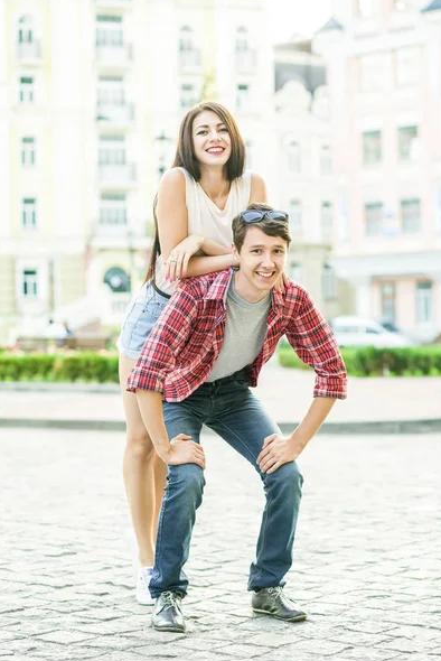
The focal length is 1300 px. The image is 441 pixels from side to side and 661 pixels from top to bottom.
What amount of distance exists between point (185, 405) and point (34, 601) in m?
1.15

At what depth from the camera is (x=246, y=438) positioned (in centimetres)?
509

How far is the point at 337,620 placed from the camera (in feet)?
16.6

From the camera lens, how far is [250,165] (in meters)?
56.6

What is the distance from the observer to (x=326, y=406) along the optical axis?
508 cm

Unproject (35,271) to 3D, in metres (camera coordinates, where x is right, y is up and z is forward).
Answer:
(-7.77, 2.47, 54.63)

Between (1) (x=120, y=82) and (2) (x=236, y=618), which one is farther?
(1) (x=120, y=82)

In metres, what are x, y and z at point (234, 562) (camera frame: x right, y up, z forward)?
(0.07, -1.15, 6.45)

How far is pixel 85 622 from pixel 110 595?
1.85 feet

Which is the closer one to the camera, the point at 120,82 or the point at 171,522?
the point at 171,522

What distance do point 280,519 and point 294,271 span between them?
2099 inches

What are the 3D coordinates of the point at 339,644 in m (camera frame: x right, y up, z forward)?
(0.42, -1.12, 4.64)

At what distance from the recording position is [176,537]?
15.8 feet

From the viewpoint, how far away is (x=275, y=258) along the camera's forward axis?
4832 millimetres

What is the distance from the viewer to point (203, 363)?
4.93 m

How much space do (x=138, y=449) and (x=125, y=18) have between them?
171ft

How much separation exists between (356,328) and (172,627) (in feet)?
122

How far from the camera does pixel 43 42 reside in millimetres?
54475

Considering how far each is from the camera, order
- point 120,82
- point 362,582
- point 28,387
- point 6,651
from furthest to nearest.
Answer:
1. point 120,82
2. point 28,387
3. point 362,582
4. point 6,651

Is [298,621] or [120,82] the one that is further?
[120,82]

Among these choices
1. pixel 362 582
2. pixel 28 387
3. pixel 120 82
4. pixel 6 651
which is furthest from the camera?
pixel 120 82

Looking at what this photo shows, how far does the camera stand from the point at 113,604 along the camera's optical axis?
5418 millimetres

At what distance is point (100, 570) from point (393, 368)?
21581 millimetres
